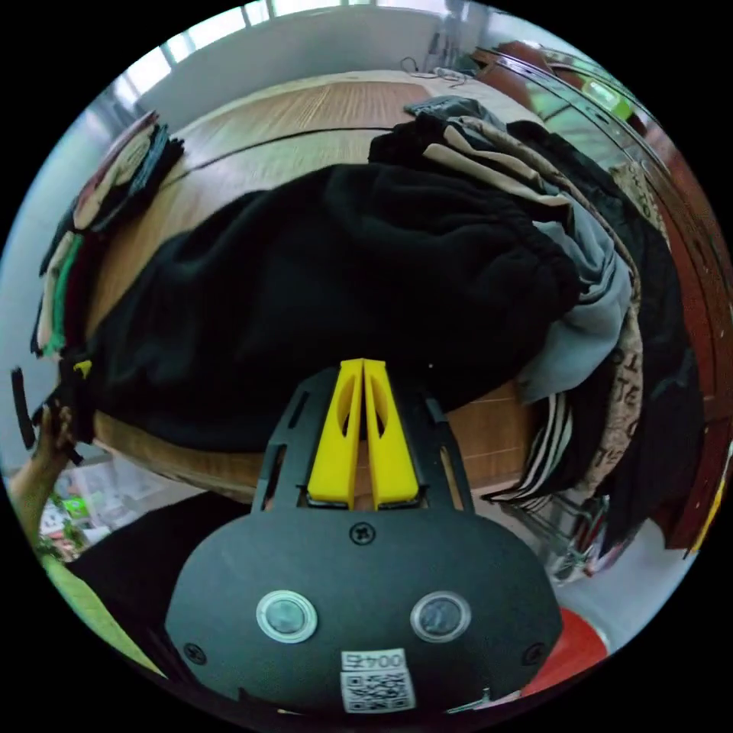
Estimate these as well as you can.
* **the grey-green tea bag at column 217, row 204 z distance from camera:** Not in the image.
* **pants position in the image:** column 336, row 267
